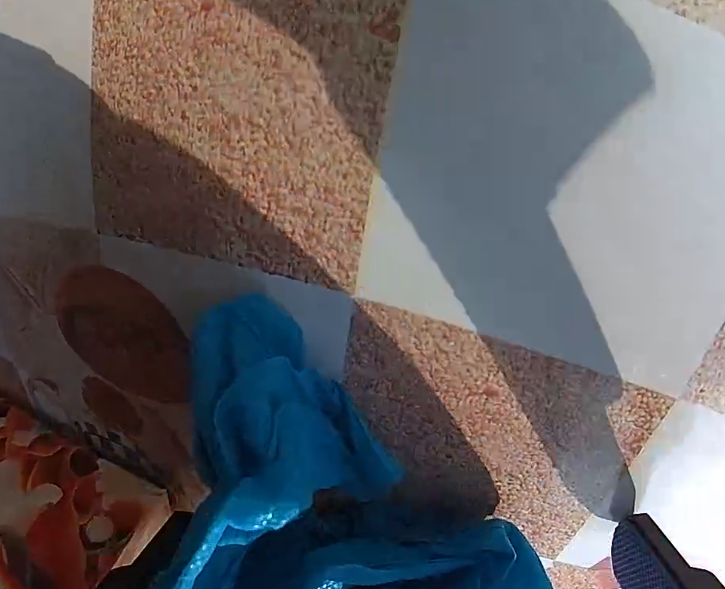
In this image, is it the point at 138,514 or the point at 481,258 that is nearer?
the point at 481,258

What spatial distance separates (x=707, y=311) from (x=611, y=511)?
5.1 centimetres

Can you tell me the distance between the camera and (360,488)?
0.091m

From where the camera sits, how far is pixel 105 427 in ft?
0.433

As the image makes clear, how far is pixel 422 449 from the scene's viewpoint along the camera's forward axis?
0.308 ft

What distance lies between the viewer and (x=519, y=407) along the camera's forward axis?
0.268 ft

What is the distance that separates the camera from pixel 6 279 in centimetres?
11.4

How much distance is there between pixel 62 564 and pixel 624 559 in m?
0.160

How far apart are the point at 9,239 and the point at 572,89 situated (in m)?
0.131

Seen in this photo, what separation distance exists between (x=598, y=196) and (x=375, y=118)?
3.3 cm

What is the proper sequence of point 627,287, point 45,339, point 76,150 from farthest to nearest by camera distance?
1. point 45,339
2. point 76,150
3. point 627,287

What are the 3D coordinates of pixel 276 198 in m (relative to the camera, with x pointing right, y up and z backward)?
(-0.014, 0.016, -0.078)

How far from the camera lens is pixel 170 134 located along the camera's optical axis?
0.078 m

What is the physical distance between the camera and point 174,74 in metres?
0.072

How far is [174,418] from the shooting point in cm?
11.7

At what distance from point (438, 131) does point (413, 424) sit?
0.180ft

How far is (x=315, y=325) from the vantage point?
0.288 ft

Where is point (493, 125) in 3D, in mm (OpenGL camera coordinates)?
(17, 23, -62)

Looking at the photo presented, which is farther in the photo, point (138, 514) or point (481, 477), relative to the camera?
point (138, 514)

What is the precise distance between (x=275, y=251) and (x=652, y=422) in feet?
0.240

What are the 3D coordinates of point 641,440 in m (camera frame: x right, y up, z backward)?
(0.051, -0.025, -0.076)

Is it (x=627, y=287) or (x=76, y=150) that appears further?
(x=76, y=150)

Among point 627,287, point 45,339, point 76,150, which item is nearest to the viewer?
point 627,287
